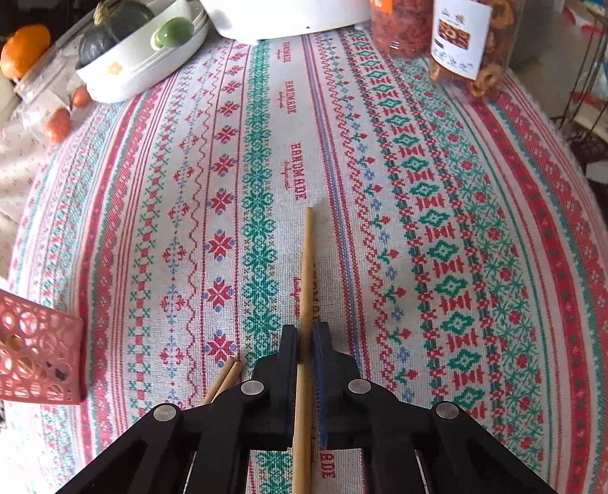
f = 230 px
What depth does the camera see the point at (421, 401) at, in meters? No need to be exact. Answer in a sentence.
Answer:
The point at (421, 401) lies at roughly 0.10 m from the camera.
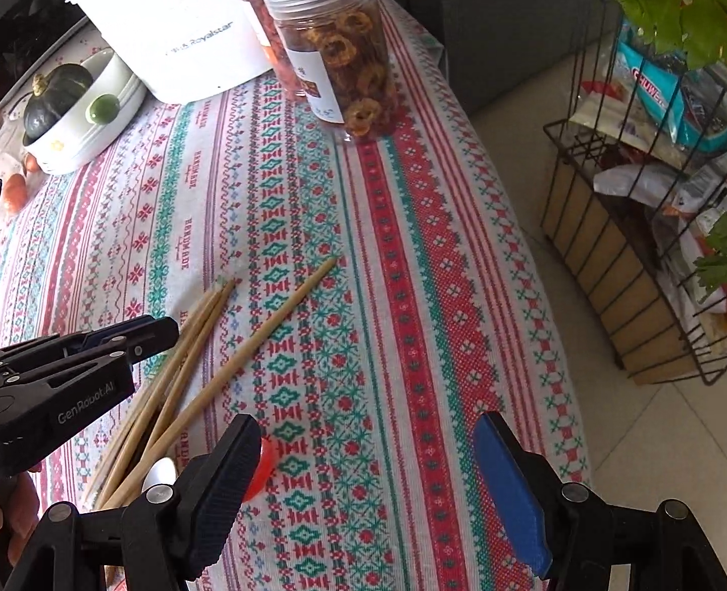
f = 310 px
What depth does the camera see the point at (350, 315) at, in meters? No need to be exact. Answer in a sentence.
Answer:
The point at (350, 315) lies at roughly 0.19 m from the camera.
